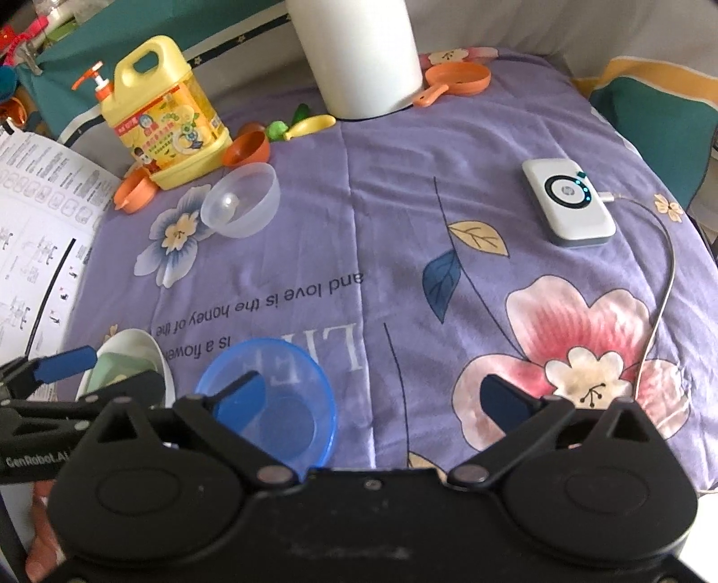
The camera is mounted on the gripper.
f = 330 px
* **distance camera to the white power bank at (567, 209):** 23.2 centimetres
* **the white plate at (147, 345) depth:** 27.4 centimetres
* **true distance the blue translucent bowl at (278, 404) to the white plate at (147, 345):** 16.0 centimetres
